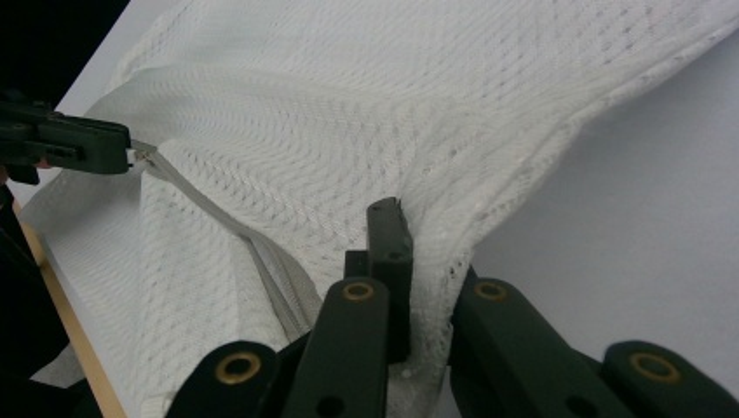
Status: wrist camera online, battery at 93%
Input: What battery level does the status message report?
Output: 93%
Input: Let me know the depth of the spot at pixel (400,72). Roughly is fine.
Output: 18 cm
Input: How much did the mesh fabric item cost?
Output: Can't tell from the photo
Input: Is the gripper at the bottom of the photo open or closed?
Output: It looks closed on a fold of the fabric.
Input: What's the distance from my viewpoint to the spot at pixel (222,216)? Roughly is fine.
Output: 19 cm
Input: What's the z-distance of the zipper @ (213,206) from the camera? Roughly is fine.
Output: 20 cm
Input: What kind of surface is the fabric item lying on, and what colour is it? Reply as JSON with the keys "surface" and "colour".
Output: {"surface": "flat tabletop", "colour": "white"}
